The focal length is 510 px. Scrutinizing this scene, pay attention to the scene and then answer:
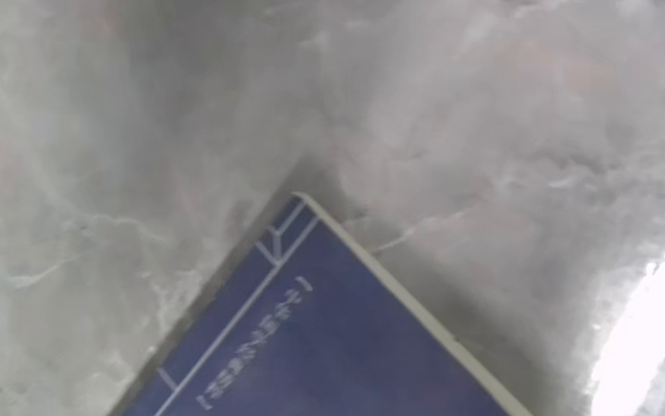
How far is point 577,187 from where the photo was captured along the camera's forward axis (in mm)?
126

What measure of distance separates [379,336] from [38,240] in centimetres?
11.8

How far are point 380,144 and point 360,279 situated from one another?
0.112 feet

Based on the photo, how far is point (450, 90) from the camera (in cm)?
13.2

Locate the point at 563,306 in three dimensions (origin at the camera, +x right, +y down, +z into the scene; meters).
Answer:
(0.056, 0.023, 0.128)

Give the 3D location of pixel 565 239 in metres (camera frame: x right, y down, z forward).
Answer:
(0.056, 0.008, 0.127)

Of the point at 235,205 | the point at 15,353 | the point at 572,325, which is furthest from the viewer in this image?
the point at 15,353

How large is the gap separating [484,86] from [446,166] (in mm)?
20

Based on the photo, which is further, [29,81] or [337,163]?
[29,81]

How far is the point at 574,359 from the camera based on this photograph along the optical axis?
0.422 ft

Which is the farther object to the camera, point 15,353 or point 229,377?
point 15,353

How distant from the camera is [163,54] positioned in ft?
0.498

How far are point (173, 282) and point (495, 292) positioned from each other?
93 millimetres

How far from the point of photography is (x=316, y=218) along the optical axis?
0.133 meters

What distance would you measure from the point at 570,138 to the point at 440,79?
0.109ft

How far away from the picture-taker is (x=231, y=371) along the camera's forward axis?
14.2cm

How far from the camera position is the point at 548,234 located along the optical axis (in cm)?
12.8

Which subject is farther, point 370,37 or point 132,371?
point 132,371

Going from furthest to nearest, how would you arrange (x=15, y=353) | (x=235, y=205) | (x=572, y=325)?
1. (x=15, y=353)
2. (x=235, y=205)
3. (x=572, y=325)

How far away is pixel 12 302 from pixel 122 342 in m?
0.045

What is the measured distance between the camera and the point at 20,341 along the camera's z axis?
0.171m

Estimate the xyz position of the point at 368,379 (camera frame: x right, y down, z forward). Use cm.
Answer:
(0.9, 4.1, 12.8)

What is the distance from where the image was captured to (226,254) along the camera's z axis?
5.95 inches
